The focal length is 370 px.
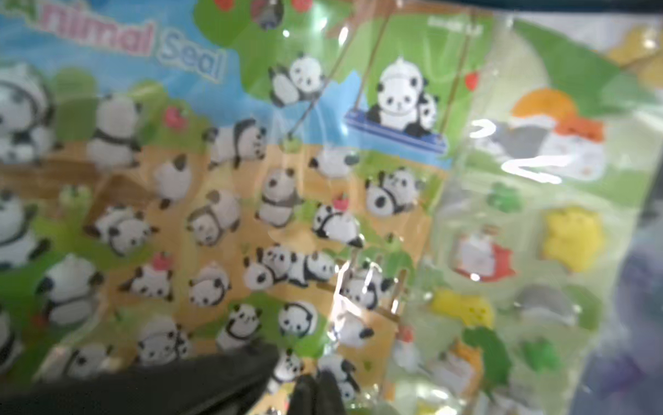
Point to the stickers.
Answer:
[192, 207]

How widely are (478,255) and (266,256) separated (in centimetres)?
5.3

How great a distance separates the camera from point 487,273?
92 millimetres

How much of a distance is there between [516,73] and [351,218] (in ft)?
0.161

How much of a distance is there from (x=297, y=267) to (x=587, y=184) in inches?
2.70

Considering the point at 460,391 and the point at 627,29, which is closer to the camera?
the point at 627,29

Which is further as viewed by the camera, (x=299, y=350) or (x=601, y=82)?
(x=299, y=350)

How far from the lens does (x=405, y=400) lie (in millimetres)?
102

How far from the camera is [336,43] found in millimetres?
89

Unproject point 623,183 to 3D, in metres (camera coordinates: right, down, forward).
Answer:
(0.060, -0.005, 0.079)

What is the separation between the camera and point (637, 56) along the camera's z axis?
7.4 cm

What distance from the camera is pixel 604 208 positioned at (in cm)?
8.1

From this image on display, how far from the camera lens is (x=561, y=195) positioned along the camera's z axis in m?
0.084

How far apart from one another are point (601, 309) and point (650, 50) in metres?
0.051

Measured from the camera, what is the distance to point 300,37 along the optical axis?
0.087 metres

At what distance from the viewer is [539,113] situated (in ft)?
0.270

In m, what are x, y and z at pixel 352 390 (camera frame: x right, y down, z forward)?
(0.005, 0.046, 0.104)
